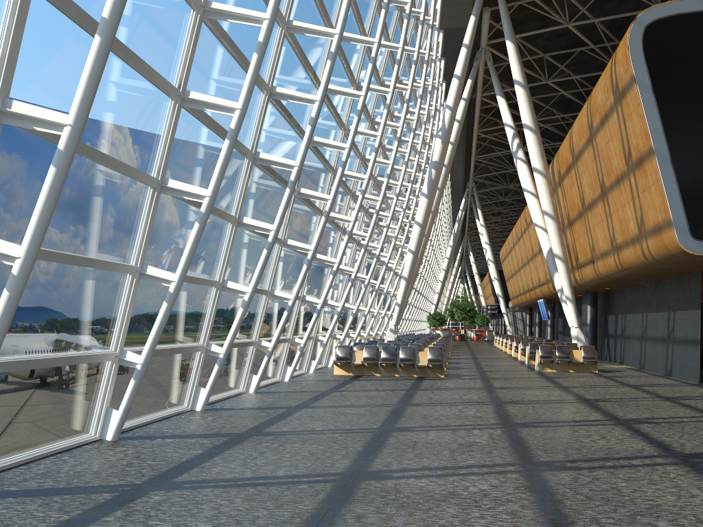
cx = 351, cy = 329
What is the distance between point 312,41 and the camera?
38.4ft

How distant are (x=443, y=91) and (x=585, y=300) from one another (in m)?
12.8

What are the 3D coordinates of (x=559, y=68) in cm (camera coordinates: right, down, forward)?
(1178, -1472, 3421)

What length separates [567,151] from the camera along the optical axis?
20.4 m

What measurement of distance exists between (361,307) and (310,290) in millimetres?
7123

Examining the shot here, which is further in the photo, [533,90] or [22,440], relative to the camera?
[533,90]

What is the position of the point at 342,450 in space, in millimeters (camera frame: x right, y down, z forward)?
(-111, 1451, 7234)

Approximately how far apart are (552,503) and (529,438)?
10.0 feet

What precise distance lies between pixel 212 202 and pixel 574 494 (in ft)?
17.1

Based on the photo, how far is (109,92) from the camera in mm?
6313

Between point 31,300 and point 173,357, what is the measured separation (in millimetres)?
3533

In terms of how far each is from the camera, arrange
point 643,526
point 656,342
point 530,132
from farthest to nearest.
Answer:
point 530,132 > point 656,342 > point 643,526

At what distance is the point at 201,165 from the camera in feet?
28.4

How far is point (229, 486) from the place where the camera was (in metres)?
5.58

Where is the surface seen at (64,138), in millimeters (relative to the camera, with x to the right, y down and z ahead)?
(-2259, -1500, 4771)

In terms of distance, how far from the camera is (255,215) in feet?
36.7

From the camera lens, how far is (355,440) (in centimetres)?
788

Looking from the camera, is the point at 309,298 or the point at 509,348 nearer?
the point at 309,298

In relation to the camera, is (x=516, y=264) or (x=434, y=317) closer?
(x=516, y=264)

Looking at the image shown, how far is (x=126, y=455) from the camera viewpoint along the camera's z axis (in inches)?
269

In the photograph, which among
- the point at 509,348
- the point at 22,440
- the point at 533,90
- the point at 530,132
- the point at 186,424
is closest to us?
the point at 22,440

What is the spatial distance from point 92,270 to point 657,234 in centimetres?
1235

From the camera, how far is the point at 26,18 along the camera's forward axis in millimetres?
4950
